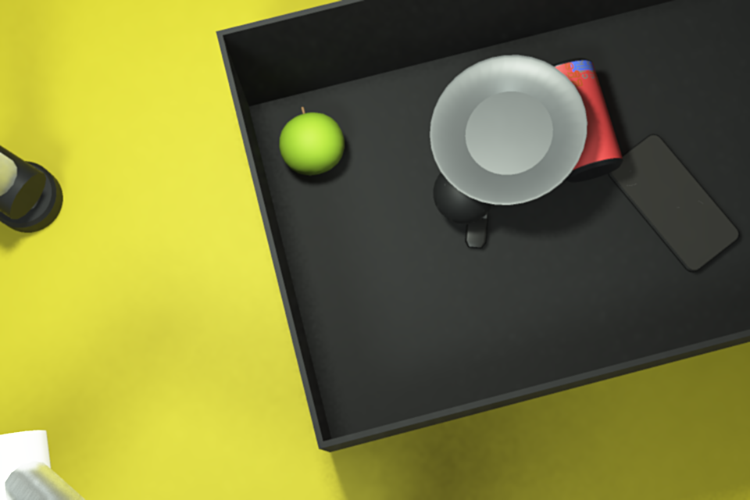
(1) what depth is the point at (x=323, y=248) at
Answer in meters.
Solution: Measured from the camera, the point at (x=323, y=248) is 1.26 m away.
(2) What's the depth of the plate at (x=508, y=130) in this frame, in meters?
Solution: Looking through the camera, the plate at (x=508, y=130) is about 1.21 m away.
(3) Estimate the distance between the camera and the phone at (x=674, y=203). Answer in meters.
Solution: From where the picture was taken, the phone at (x=674, y=203) is about 1.26 m away.
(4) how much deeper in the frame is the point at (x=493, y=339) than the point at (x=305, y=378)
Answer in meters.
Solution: Compared with the point at (x=305, y=378), the point at (x=493, y=339) is farther from the lens by 0.22 m.
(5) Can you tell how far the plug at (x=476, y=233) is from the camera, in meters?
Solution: From the viewpoint of this photo, the plug at (x=476, y=233) is 1.25 m away.
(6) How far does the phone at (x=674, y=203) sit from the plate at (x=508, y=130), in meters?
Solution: The actual distance between the plate at (x=508, y=130) and the phone at (x=674, y=203) is close to 0.21 m.
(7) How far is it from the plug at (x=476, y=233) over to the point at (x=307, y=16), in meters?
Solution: Going straight from the plug at (x=476, y=233) to the point at (x=307, y=16) covers 0.32 m.
